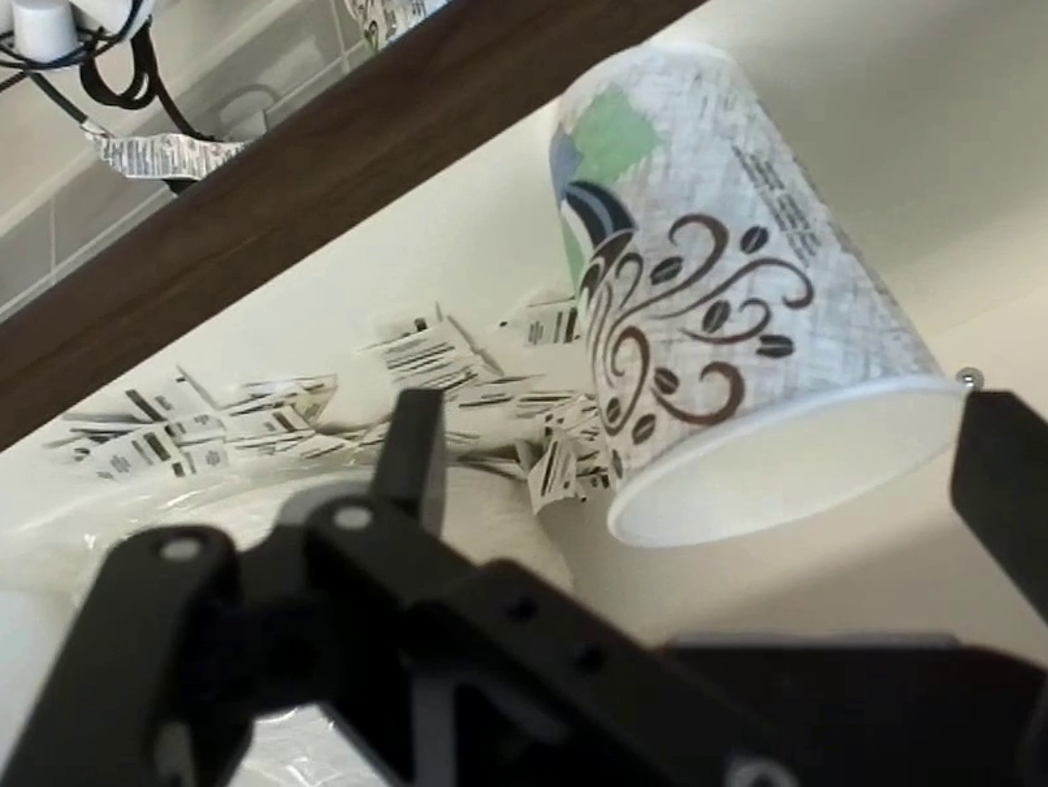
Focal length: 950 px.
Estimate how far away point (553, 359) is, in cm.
39.5
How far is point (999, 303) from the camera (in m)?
0.47
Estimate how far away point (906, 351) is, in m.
0.20
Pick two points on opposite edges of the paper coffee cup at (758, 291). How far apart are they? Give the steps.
Real size ≈ 12.3 cm
Edges: (721, 55), (795, 518)
Size in the image = √((795 - 721)² + (518 - 55)²) = 469 px
